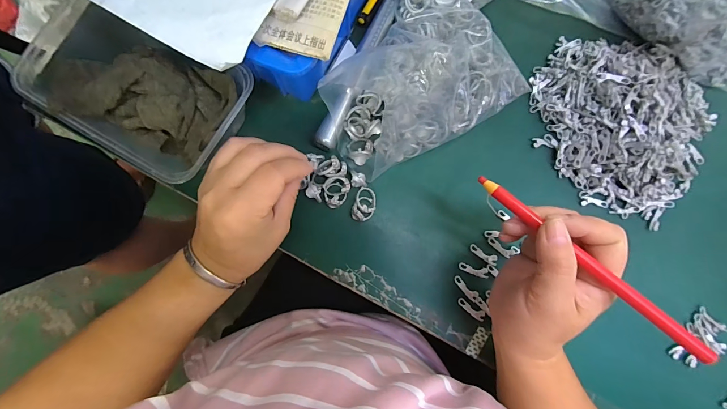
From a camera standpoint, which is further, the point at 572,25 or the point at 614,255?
the point at 572,25

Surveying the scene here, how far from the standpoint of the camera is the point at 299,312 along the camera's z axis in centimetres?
37.2

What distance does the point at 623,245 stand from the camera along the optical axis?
0.664 ft

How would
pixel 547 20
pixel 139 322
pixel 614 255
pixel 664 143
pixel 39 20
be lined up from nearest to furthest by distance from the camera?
pixel 614 255 < pixel 139 322 < pixel 664 143 < pixel 547 20 < pixel 39 20

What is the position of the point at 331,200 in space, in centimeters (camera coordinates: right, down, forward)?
(-3.0, -0.4, 29.9)

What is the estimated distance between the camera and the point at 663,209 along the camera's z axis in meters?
0.318

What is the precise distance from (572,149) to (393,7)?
0.225 m

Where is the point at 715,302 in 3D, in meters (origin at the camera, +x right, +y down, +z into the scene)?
(0.341, 0.095, 0.313)

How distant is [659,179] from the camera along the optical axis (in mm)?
305

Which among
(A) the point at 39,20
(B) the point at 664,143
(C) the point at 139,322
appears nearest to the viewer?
(C) the point at 139,322

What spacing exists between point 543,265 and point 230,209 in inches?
8.05

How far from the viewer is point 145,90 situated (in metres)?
0.270

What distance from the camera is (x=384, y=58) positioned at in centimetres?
30.6

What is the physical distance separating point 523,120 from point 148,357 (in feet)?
1.278

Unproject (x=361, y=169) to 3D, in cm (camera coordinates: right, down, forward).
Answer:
(-0.2, -3.4, 31.4)

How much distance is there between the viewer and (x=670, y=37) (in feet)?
1.023

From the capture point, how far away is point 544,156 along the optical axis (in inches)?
12.83

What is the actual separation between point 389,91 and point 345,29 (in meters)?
0.081

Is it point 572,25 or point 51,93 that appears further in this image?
point 572,25

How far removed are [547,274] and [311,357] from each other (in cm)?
16.5

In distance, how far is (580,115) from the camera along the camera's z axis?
0.318 metres

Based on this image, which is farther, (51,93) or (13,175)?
(13,175)

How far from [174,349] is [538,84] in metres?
0.406
